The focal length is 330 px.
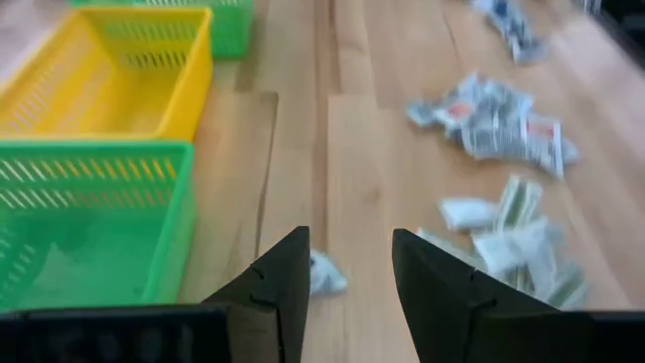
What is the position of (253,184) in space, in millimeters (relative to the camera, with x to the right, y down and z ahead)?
(-52, 0, 236)

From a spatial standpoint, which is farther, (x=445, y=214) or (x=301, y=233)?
(x=445, y=214)

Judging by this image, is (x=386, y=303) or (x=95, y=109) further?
(x=95, y=109)

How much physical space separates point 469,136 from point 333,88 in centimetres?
12.7

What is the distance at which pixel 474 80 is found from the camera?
29.8cm

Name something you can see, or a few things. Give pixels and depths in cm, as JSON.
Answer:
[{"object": "green bin", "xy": [90, 217], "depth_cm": 21.2}, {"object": "lone packet", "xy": [325, 273], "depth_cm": 19.6}]

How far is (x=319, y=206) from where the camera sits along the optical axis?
22.6 cm

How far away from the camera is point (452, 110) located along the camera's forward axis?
0.272 metres

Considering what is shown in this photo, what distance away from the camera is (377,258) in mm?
204

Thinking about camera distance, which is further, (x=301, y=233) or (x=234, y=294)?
(x=301, y=233)

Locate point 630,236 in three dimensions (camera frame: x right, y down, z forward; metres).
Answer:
(0.204, 0.035, 0.216)

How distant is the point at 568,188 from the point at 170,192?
0.279 m

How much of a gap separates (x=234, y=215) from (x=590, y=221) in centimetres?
24.4

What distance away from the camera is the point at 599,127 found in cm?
27.8

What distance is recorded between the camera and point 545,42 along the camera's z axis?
357mm

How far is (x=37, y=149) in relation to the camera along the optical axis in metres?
0.176

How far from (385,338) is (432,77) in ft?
0.797

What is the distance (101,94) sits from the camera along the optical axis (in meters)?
0.276
